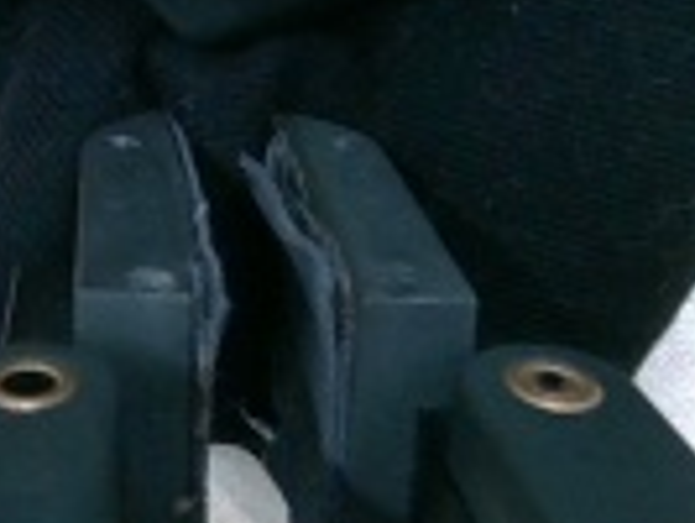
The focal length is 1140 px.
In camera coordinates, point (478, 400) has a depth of 7.0cm.
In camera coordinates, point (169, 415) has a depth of 7.3cm.
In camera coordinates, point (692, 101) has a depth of 9.8cm.
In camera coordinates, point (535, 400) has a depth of 7.1cm.
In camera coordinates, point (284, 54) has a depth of 9.6cm.
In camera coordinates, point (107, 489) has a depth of 5.9cm.
